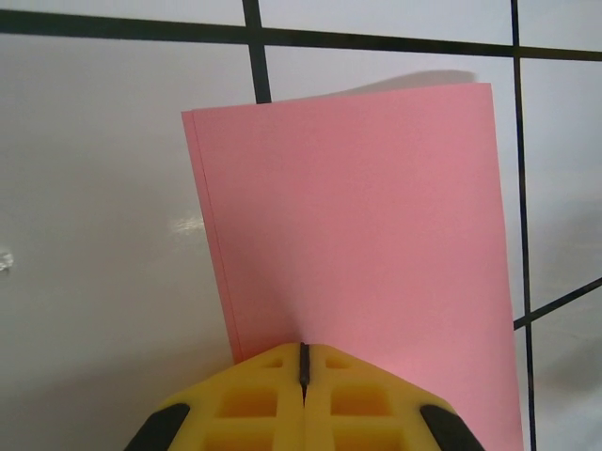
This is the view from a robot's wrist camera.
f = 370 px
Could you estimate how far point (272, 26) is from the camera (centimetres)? 8.7 centimetres.
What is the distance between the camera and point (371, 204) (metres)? 0.104 metres.
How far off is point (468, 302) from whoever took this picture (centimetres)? 12.6 centimetres.
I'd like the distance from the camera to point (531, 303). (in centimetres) 14.6 centimetres.
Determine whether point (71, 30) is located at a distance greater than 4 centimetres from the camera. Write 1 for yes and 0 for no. 1
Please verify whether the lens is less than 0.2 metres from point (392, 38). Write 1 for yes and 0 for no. 1
